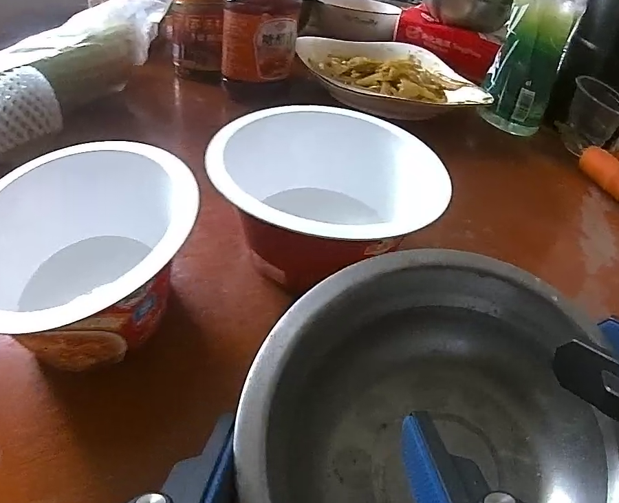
- 3D distance between the steel bowl near (470, 327) and the point at (161, 437): 12.6 centimeters.
- nearer item, the point at (243, 206) vs the point at (18, 150): The point at (243, 206).
- proximity winner the point at (350, 196) vs the steel bowl near (470, 327): The steel bowl near (470, 327).
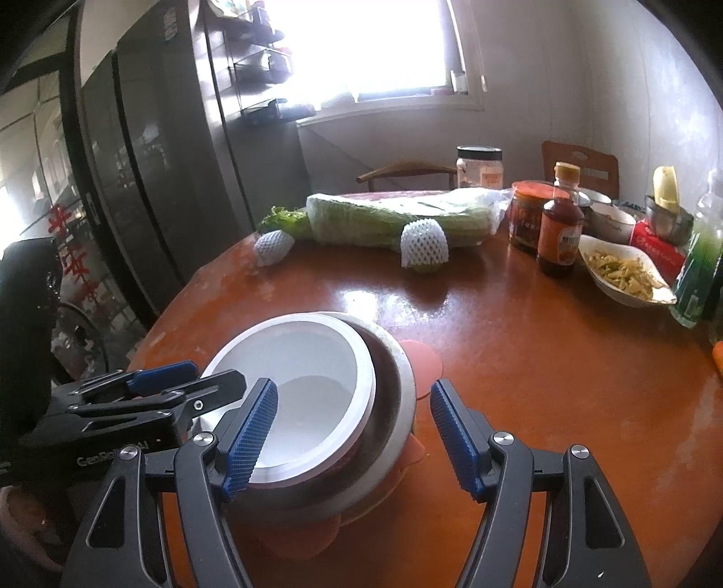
- 3D distance between the dark fridge near (149, 158) and the orange plate near (423, 362): 119.9 centimeters.
- nearer item, the point at (325, 158) vs the orange plate near (423, 362): The orange plate near (423, 362).
- proximity winner the sauce bottle near (561, 225) vs the white bowl near (307, 376): The white bowl.
